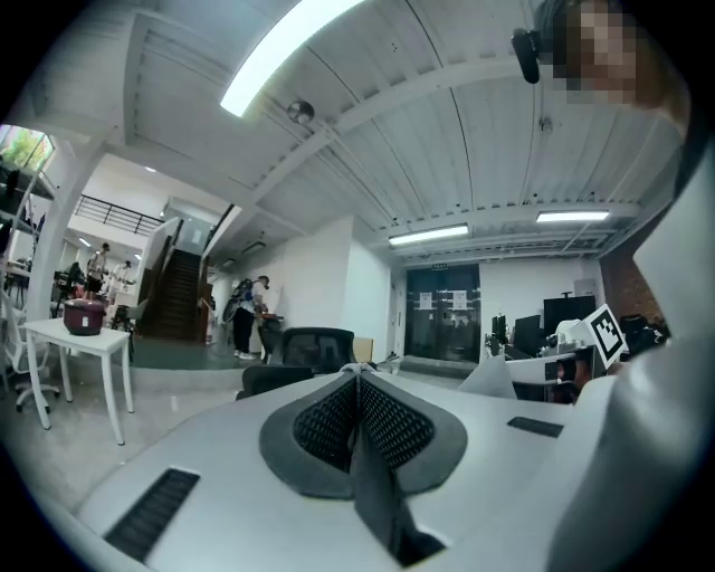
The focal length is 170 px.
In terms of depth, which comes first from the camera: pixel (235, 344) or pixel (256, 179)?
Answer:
pixel (256, 179)
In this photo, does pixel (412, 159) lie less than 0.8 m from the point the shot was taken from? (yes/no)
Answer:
no
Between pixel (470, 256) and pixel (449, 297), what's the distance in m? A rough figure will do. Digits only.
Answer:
1.1
